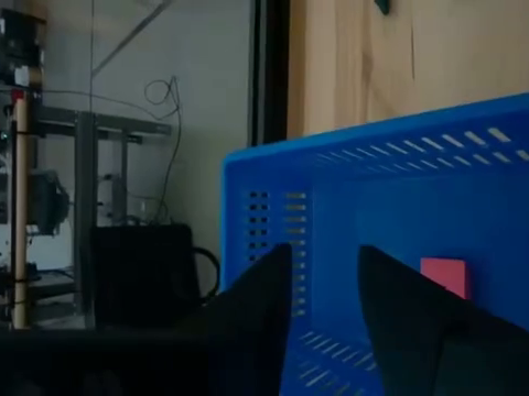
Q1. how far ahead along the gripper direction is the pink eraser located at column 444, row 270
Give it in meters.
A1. Roughly 0.034 meters

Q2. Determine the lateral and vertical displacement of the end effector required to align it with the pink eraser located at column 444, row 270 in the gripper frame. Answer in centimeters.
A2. 5.1 centimeters right, then 2.3 centimeters down

